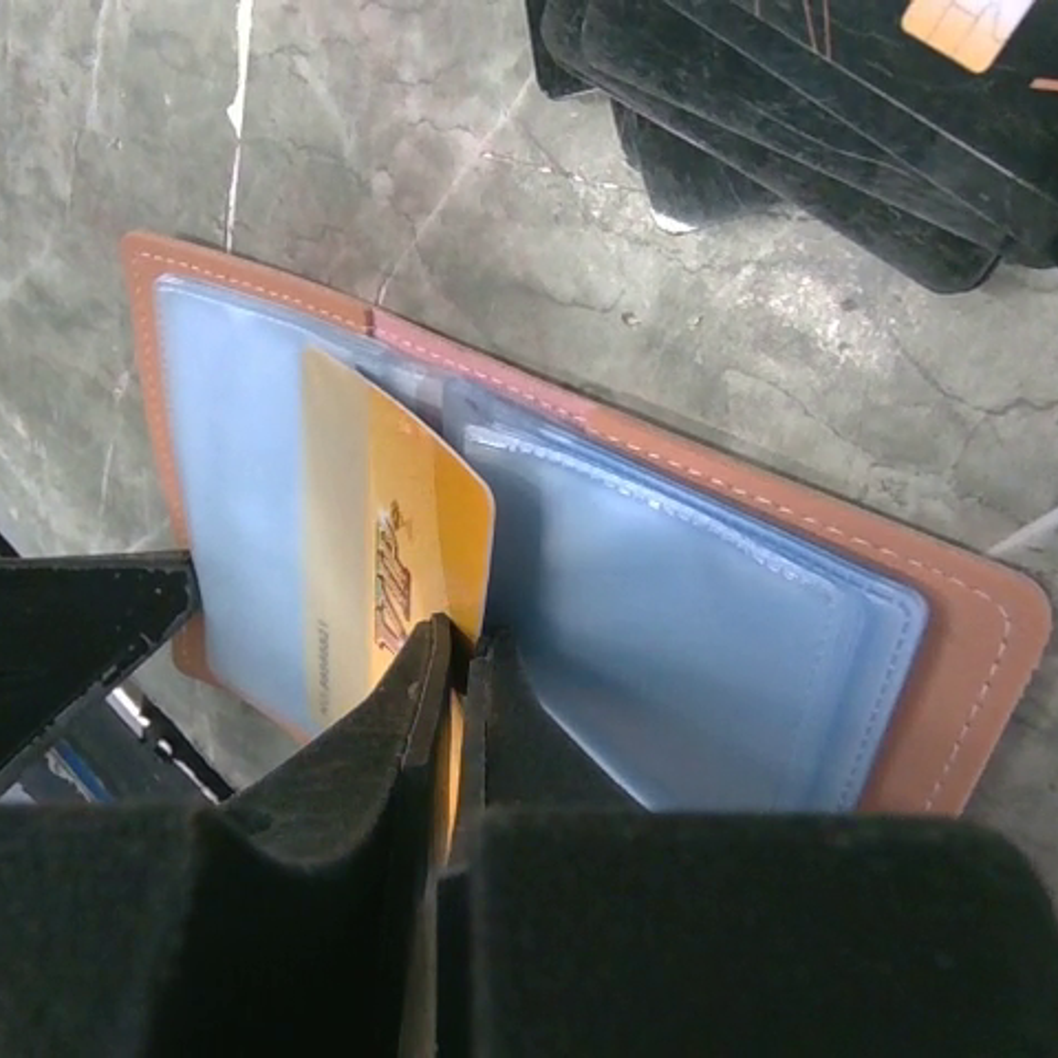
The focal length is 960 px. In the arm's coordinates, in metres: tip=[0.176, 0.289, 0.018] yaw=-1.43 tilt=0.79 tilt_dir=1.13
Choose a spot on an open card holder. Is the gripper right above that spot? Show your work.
Open card holder: at (653, 596)
Going straight down, the gripper lands at: (498, 624)
Gap right in the picture ~ 0.029 m
Gap up in the picture ~ 0.016 m
Picture right, in the arm's axes = (cos(yaw), sin(yaw)) = (cos(-1.43), sin(-1.43)) = (0.140, -0.990)
Picture up, in the arm's axes = (-sin(yaw), cos(yaw)) = (0.990, 0.140)
Move = gap right * picture right + gap up * picture up = 0.029 * (0.140, -0.990) + 0.016 * (0.990, 0.140) = (0.020, -0.026) m
Goal = tip + move = (0.176, 0.289) + (0.020, -0.026) = (0.196, 0.263) m
Distance to move = sqrt(0.020**2 + (-0.026)**2) = 0.033 m
Lined up (within 0.02 m)? 0.033 >= 0.02, so no
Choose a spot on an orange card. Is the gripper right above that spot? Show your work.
Orange card: at (382, 565)
Going straight down, the gripper lands at: (498, 624)
Gap right in the picture ~ -0.023 m
Gap up in the picture ~ 0.003 m
Picture right, in the arm's axes = (cos(yaw), sin(yaw)) = (cos(-1.43), sin(-1.43)) = (0.140, -0.990)
Picture up, in the arm's axes = (-sin(yaw), cos(yaw)) = (0.990, 0.140)
Move = gap right * picture right + gap up * picture up = -0.023 * (0.140, -0.990) + 0.003 * (0.990, 0.140) = (0.000, 0.023) m
Goal = tip + move = (0.176, 0.289) + (0.000, 0.023) = (0.176, 0.312) m
Distance to move = sqrt(0.000**2 + 0.023**2) = 0.023 m
Lined up (within 0.02 m)? 0.023 >= 0.02, so no
